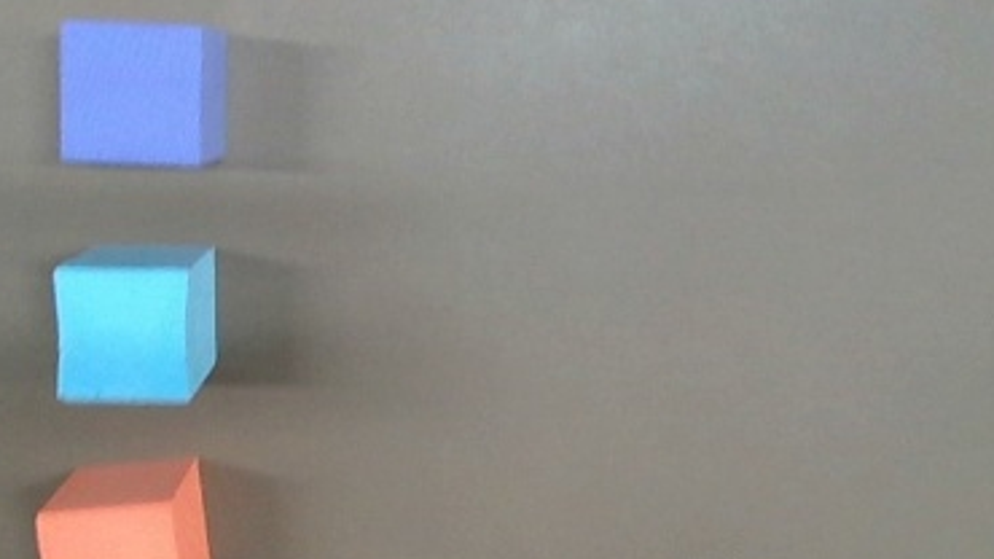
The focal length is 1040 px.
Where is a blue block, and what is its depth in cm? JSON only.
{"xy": [135, 307], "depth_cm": 45.3}
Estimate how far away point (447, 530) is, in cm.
53.8
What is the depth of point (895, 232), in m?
0.524
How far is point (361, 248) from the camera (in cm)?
51.6
